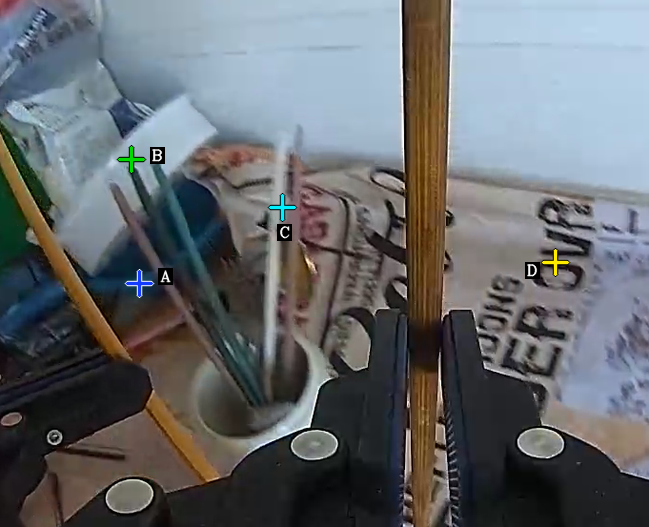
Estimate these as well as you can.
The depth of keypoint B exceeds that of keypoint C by 9.8 cm.
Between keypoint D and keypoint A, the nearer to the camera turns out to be keypoint D.
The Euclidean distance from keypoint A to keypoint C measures 22.4 cm.
